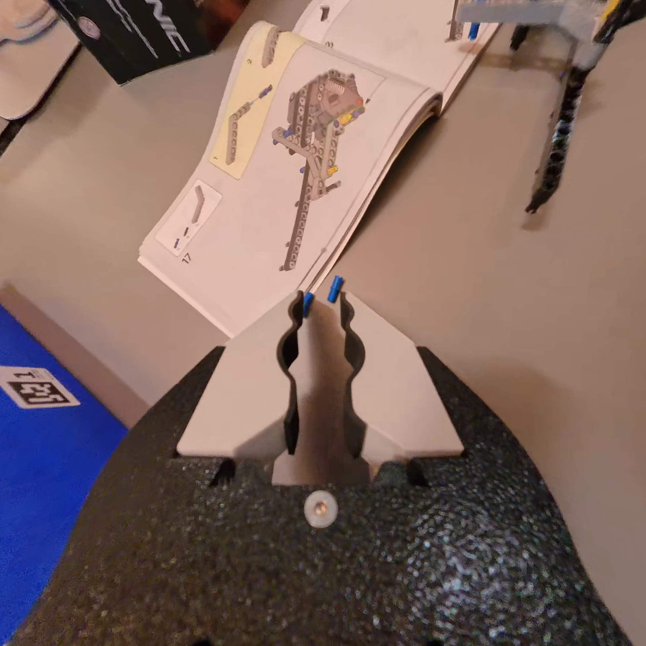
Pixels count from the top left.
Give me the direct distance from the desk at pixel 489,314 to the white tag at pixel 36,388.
25.9 centimetres
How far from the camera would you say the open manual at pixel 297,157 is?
16.8 centimetres
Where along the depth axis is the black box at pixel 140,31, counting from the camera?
20.0 centimetres
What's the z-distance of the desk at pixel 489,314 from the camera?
14.4 centimetres
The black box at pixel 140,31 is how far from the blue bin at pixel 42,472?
29.2 centimetres
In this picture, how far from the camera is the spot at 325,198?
16.3 centimetres
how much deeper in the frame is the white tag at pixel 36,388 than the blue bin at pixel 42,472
4.3 centimetres
